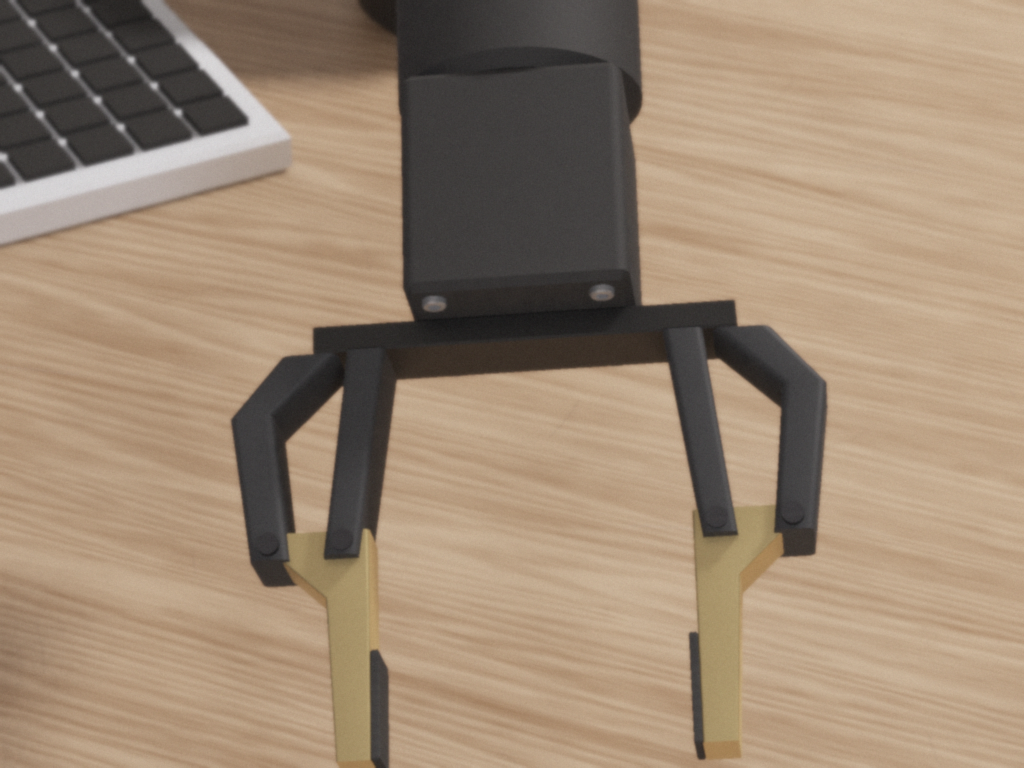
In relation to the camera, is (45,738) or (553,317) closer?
(553,317)

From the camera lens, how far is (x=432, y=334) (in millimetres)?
630

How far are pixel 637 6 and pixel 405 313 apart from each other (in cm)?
24.2

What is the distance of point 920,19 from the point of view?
40.69 inches

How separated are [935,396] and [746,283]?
7.5 cm

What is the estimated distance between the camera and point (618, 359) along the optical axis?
0.638 meters

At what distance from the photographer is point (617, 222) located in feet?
2.029

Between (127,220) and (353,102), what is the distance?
0.317 ft

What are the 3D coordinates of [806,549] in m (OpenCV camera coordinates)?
(0.059, 0.033, 0.618)

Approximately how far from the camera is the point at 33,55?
97.8 centimetres

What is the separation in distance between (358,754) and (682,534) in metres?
0.217

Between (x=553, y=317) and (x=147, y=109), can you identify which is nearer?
(x=553, y=317)

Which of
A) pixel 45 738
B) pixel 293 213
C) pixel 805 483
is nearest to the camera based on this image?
pixel 805 483

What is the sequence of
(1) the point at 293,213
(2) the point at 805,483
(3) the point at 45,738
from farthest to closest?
(1) the point at 293,213 > (3) the point at 45,738 > (2) the point at 805,483

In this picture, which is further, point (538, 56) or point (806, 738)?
point (806, 738)

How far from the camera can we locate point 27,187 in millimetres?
918

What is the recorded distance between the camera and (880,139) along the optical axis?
969 millimetres

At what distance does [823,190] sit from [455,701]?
0.262 m

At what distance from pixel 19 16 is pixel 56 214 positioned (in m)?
0.109

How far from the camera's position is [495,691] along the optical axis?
0.751m

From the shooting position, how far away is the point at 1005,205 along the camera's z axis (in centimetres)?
93.6

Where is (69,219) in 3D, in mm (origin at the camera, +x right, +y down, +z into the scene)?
(-132, -49, 922)

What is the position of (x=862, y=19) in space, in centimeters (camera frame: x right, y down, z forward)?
(11.7, -12.2, 103.4)
